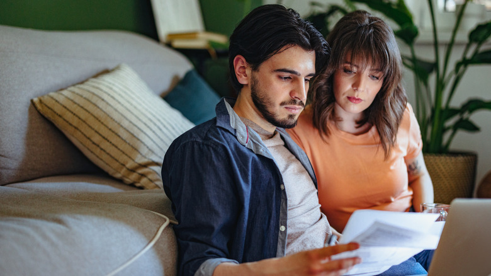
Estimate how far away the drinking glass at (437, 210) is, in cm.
100.8
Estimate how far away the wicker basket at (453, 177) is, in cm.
200.4
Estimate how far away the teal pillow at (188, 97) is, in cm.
178.6
